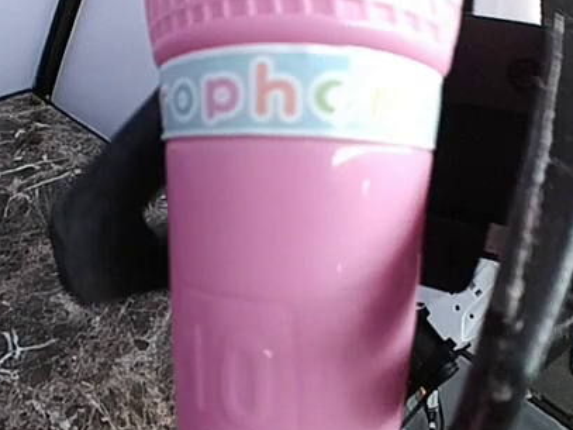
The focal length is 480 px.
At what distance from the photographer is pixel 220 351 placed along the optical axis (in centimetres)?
6.0

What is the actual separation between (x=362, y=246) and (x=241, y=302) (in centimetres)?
1.6

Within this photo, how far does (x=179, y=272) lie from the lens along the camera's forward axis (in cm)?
6.3

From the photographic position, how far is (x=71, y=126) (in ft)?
2.436

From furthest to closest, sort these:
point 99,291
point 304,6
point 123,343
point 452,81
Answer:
point 123,343, point 452,81, point 99,291, point 304,6

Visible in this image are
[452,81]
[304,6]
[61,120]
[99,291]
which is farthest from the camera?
[61,120]

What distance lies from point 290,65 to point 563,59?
0.168 feet

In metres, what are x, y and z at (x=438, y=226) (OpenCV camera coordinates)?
(0.038, 0.003, 0.118)

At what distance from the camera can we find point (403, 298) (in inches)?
2.49

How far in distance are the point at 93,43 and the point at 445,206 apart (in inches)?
32.53

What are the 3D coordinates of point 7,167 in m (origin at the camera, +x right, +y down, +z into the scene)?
(-0.385, -0.072, 0.592)

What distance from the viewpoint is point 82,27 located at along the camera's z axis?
2.548 ft

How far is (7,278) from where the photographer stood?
0.461 meters

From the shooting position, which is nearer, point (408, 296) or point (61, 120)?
point (408, 296)

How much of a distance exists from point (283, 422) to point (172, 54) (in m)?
0.051

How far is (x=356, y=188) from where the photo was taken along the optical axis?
56 mm

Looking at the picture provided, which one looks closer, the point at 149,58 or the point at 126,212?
the point at 126,212

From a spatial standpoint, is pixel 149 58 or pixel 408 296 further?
pixel 149 58

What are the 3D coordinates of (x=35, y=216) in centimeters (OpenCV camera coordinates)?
(-31.5, -0.2, 55.2)

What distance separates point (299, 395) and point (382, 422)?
0.053 feet

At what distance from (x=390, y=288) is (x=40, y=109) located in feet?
2.700

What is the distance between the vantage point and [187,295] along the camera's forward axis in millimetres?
61

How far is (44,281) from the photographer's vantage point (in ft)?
1.592
